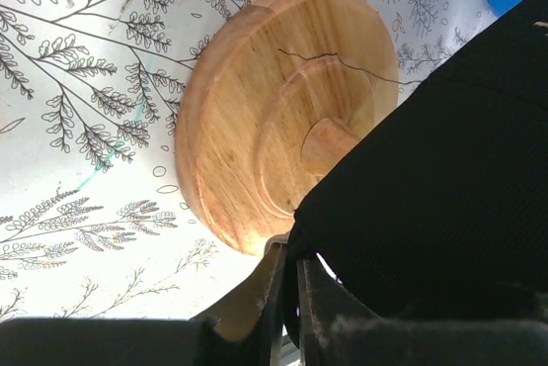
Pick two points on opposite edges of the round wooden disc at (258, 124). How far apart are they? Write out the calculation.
Real span ≈ 13.9 cm
Edge pixels: (190, 204), (364, 3)
Span in the image = √((364 − 190)² + (204 − 3)²) = 266 px
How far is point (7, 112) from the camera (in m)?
0.133
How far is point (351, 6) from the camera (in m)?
0.195
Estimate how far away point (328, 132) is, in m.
0.208
